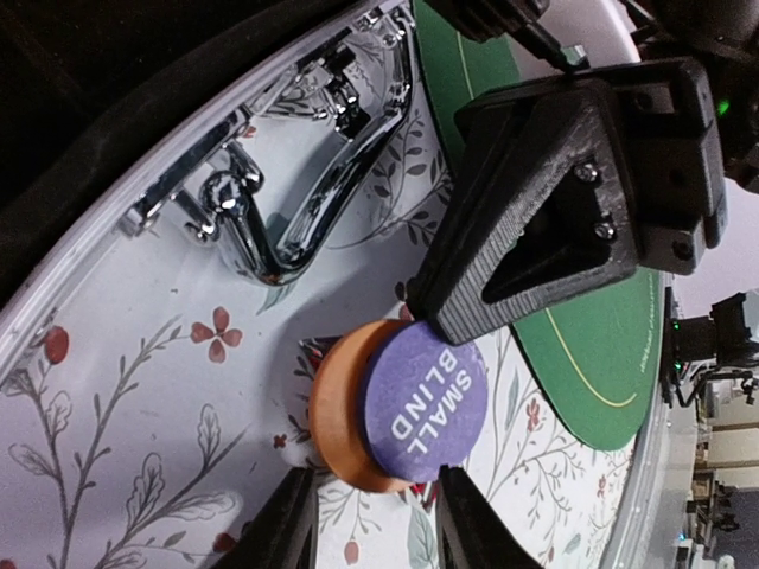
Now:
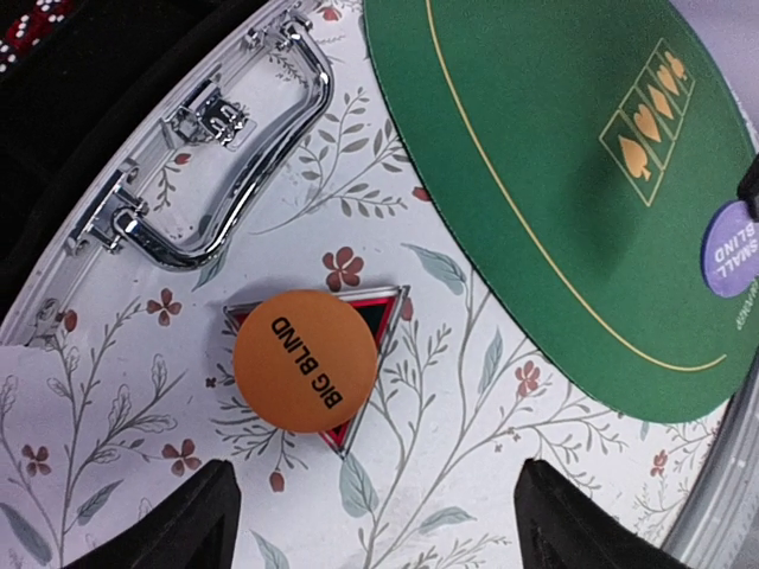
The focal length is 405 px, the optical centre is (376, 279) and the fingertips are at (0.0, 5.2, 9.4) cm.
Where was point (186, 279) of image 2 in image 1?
[249, 296]
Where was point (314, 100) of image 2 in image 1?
[394, 109]
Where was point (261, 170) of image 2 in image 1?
[361, 169]
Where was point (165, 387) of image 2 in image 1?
[217, 452]
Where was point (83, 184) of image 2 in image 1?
[178, 111]
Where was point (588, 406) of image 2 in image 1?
[565, 437]
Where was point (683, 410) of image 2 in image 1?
[614, 440]
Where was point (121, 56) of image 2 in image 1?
out of view
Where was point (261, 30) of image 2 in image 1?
[384, 13]
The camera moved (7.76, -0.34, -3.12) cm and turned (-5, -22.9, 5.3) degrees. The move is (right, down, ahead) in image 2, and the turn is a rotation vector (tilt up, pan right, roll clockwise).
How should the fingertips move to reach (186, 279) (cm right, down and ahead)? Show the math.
In image 1: (249, 296)
Lens distortion: significant, but it mostly cancels in the depth
Corrected for the turn = (249, 296) rotated by (5, 22.9, -5.3) degrees = (415, 264)
Disparity in x = 415 - 186 = 229 px
Pixels from centre = 415 - 376 = 39 px
Depth = (focal length * move right - pixels from centre * move ahead) / disparity = (405 * 7.76 - 39 * (-3.12)) / 229 = (3142.8 - (-121.68)) / 229 = 3264.48 / 229 = 14.3 cm
Right of the camera ≈ -7.3 cm
Down from the camera ≈ 0.0 cm
From the fingertips = (right, down, depth) - fingertips = (-7.3, 0.0, 14.3) - (0.0, 5.2, 9.4) = (-7.3, -5.2, 4.9) cm
Between the fingers? no
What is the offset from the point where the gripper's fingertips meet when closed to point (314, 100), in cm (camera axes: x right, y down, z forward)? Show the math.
In image 1: (394, 109)
Lens distortion: small
Corrected for the turn = (394, 109) rotated by (5, 22.9, -5.3) degrees = (552, 36)
Disparity in x = 552 - 314 = 238 px
Pixels from centre = 552 - 376 = 176 px
Depth = (focal length * move right - pixels from centre * move ahead) / disparity = (405 * 7.76 - 176 * (-3.12)) / 238 = (3142.8 - (-549.12)) / 238 = 3691.92 / 238 = 15.5 cm
Right of the camera ≈ -2.5 cm
Down from the camera ≈ -7.4 cm
From the fingertips = (right, down, depth) - fingertips = (-2.5, -7.4, 15.5) - (0.0, 5.2, 9.4) = (-2.5, -12.6, 6.1) cm
Between the fingers? no
